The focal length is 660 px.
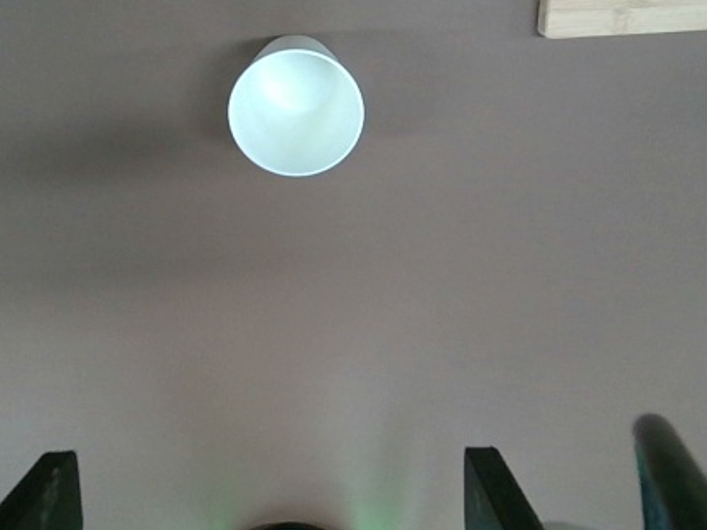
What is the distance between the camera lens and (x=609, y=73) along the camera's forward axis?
1.478 feet

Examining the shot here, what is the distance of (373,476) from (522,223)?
0.295m

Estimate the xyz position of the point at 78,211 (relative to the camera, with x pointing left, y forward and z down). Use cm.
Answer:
(20.4, 47.1, -3.9)

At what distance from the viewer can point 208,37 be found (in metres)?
0.414

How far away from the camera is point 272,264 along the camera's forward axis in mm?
510

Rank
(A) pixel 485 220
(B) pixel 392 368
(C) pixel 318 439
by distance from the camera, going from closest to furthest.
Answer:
1. (A) pixel 485 220
2. (B) pixel 392 368
3. (C) pixel 318 439

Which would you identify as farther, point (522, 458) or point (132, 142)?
point (522, 458)

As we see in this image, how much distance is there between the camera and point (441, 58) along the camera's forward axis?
0.435 m

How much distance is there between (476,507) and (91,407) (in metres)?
0.504

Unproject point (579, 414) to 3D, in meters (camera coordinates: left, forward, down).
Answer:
(-0.207, 0.624, 0.137)

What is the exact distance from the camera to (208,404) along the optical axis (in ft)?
1.905

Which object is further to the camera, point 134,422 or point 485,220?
point 134,422

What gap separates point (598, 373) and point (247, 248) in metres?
0.332

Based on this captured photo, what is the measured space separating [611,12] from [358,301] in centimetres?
27.7

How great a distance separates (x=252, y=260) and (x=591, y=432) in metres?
0.367

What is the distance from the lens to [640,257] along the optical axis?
53.4 centimetres

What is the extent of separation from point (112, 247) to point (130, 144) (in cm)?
8.7

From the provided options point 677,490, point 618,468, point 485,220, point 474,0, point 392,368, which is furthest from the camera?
point 618,468

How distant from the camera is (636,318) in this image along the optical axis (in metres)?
0.568

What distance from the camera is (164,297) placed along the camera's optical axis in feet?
1.698

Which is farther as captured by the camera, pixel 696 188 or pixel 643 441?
pixel 696 188

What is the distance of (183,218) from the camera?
48.2 centimetres

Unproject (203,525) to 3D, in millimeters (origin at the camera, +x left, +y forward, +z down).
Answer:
(152, 668, 263)
